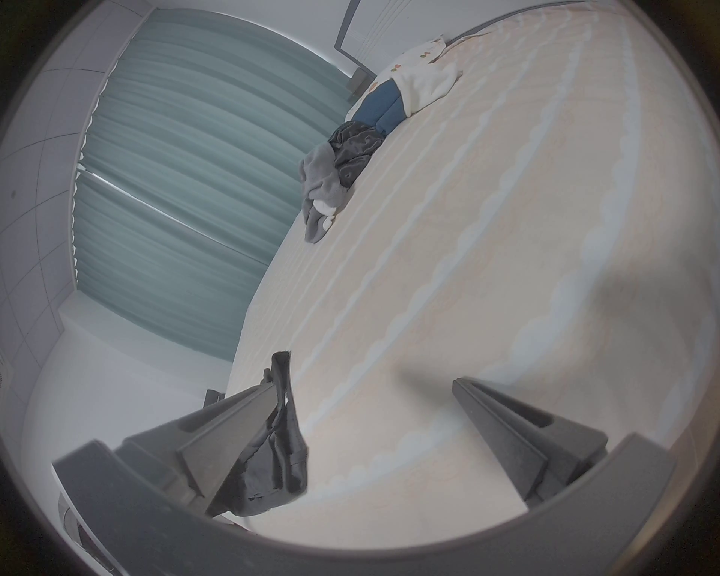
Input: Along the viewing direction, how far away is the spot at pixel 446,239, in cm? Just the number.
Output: 14.1
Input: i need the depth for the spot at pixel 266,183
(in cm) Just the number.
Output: 132.6
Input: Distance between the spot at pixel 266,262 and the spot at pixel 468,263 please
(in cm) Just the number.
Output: 184.3
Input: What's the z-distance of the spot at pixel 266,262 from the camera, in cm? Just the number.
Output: 169.0
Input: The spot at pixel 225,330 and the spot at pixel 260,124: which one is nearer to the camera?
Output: spot at pixel 260,124
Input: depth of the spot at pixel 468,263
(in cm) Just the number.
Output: 11.7
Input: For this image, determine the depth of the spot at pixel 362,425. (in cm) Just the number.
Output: 13.0
